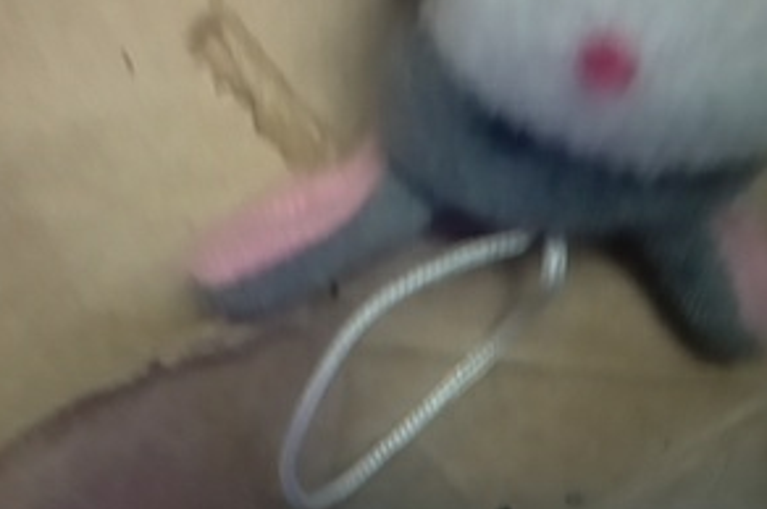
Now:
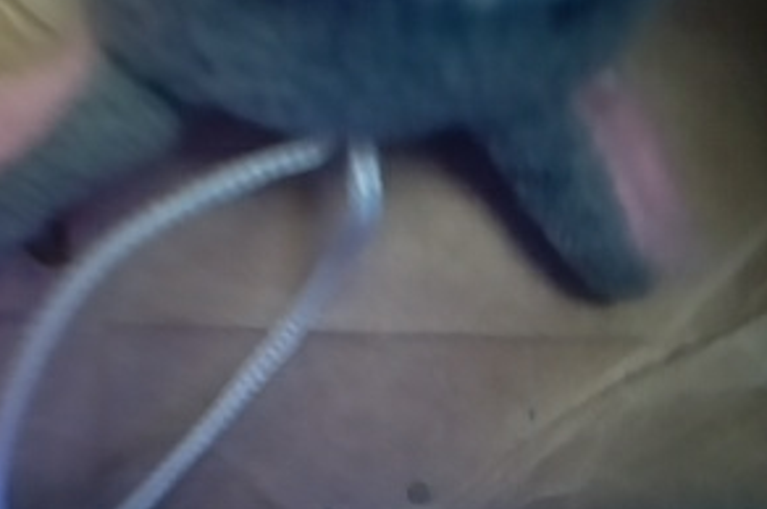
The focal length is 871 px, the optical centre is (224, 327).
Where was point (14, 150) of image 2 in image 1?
[324, 229]
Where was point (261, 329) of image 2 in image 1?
[462, 356]
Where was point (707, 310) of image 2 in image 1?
out of view
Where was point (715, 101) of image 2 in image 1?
out of view
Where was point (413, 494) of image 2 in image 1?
[570, 499]
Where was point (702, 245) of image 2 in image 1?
out of view
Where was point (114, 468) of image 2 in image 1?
[347, 450]
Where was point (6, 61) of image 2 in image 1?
[301, 156]
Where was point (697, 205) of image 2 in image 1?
out of view
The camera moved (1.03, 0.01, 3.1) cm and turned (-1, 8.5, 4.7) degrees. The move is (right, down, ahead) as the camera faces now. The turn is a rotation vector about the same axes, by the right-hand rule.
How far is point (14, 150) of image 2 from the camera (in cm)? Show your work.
Match in image 1: (324, 229)
Lens distortion: small
Corrected for the turn = (324, 229) rotated by (1, -8.5, -4.7) degrees = (186, 212)
Shift in x = 186 - 14 = 172 px
Pixels from centre = 186 - 224 = -38 px
Depth = (focal length × move right - pixels from centre × move ahead) / shift = (871 × 1.03 - (-38) × 3.1) / 172 = (897.13 - (-117.8)) / 172 = 1014.93 / 172 = 5.9 cm
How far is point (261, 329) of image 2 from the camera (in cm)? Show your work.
Match in image 1: (462, 356)
Lens distortion: small
Corrected for the turn = (462, 356) rotated by (1, -8.5, -4.7) degrees = (329, 326)
Shift in x = 329 - 261 = 68 px
Pixels from centre = 329 - 224 = 105 px
Depth = (focal length × move right - pixels from centre × move ahead) / shift = (871 × 1.03 - 105 × 3.1) / 68 = (897.13 - 325.5) / 68 = 571.63 / 68 = 8.4 cm
